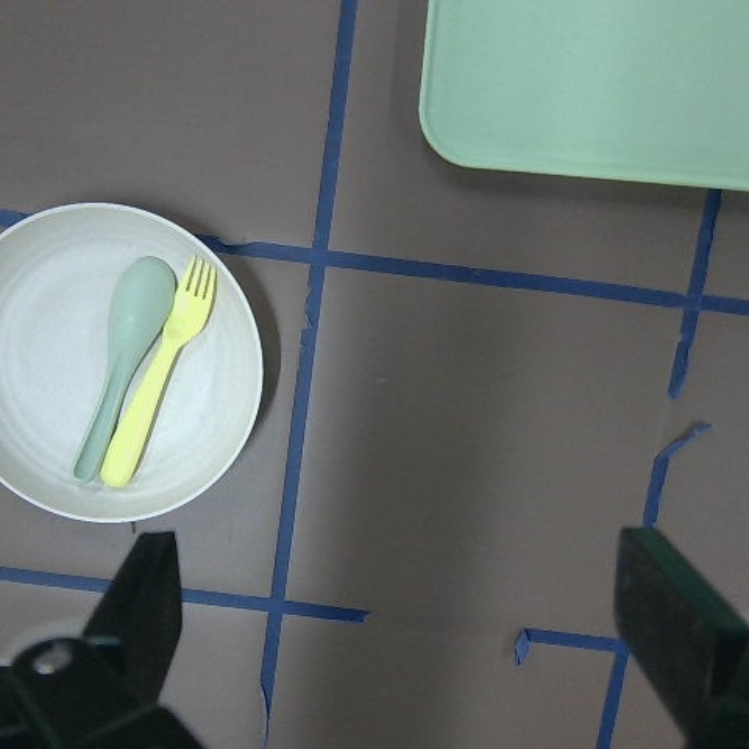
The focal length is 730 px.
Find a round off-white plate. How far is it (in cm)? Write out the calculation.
Location: (24, 334)
Edge pixels: (102, 203), (102, 521)
Apparent size = 521 - 203 = 318 px
True size ≈ 19.7 cm
Distance = focal length × true size / apparent size = 730 × 19.7 / 318 = 45.2 cm
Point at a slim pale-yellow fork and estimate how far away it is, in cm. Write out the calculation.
Location: (197, 289)
Edge pixels: (112, 485), (210, 264)
Apparent size = √((210 - 112)² + (485 - 264)²) = 242 px
True size ≈ 15.6 cm
Distance = focal length × true size / apparent size = 730 × 15.6 / 242 = 47.1 cm
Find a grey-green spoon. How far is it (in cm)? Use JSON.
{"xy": [145, 289], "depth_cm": 45.3}
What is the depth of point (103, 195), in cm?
45.9
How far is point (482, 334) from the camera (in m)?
0.466
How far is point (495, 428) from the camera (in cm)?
47.5
